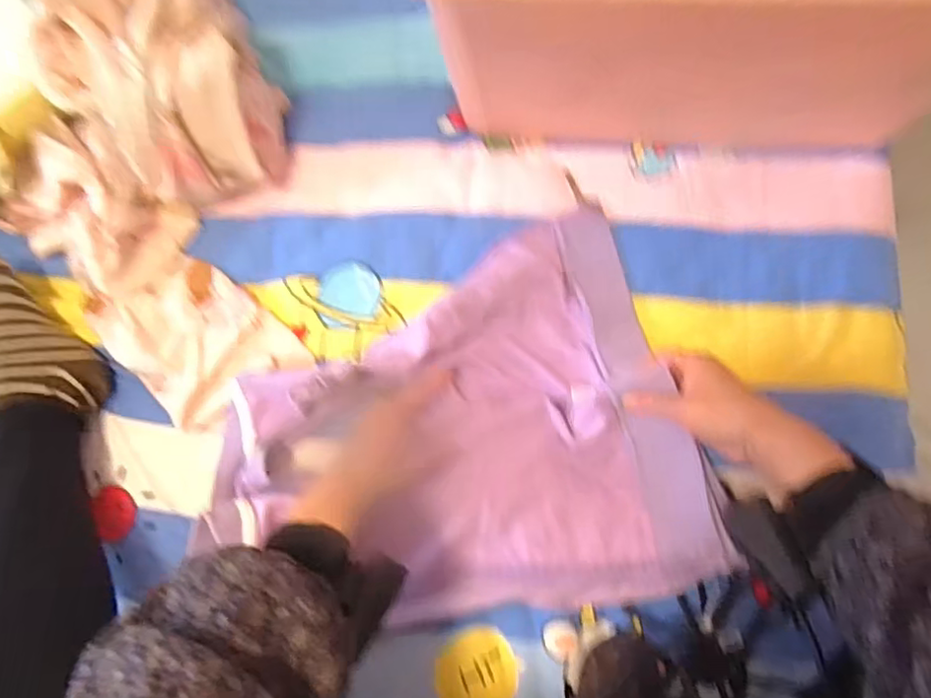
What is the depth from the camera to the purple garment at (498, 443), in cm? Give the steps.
Opposite edges: (188, 551), (652, 353)
Physical span parallel to the image plane ≈ 43.0 cm
Span in the image = sqrt((652 - 188)^2 + (551 - 353)^2) = 504 px
Focal length ≈ 620 px
Distance from the camera = focal length * physical span / span in the image = 620 * 43.0 / 504 = 52.9 cm
